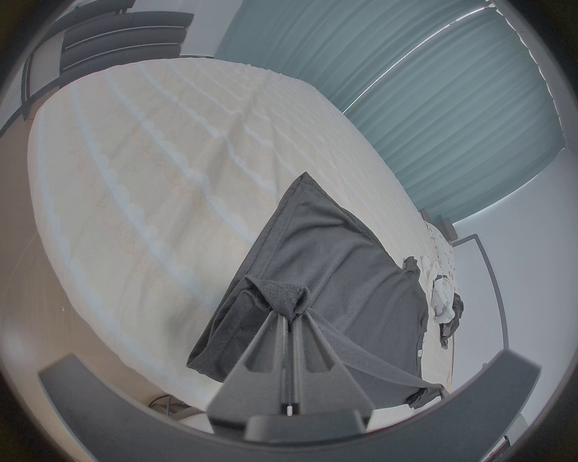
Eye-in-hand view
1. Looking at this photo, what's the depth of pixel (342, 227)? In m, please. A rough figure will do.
Around 0.27 meters.
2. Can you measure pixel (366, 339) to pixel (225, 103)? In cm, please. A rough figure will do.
Looks like 50 centimeters.
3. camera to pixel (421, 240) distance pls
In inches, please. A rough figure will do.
Close to 30 inches.
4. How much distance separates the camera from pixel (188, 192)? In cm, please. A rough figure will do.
Roughly 14 centimeters.
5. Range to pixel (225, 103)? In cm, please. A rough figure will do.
It's 25 centimeters away.
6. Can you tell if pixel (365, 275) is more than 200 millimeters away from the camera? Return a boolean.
true
